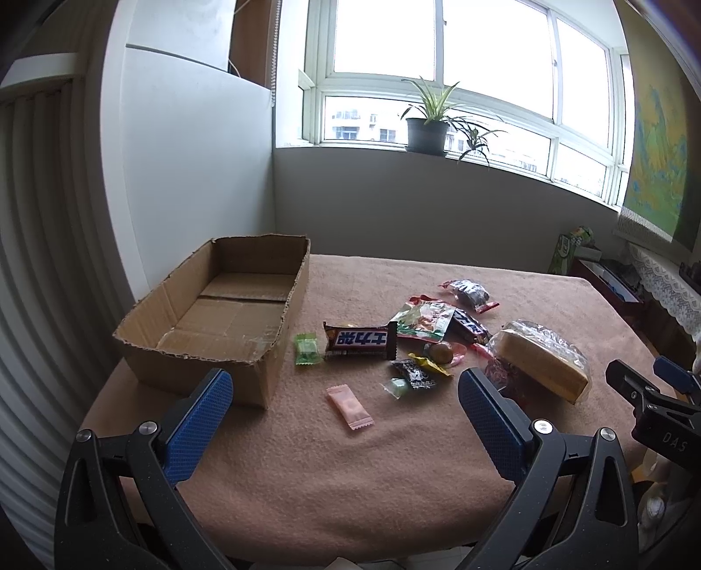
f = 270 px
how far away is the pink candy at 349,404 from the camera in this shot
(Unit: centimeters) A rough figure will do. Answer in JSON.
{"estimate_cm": 22}
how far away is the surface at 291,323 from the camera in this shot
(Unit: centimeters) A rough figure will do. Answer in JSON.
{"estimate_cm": 28}
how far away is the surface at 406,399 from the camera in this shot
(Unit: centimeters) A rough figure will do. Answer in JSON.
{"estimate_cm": 23}
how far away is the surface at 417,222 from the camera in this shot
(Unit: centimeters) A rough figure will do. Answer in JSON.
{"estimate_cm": 85}
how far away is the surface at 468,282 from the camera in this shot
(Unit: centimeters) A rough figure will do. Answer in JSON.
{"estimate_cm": 37}
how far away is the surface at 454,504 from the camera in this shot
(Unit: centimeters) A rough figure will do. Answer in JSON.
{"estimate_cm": 14}
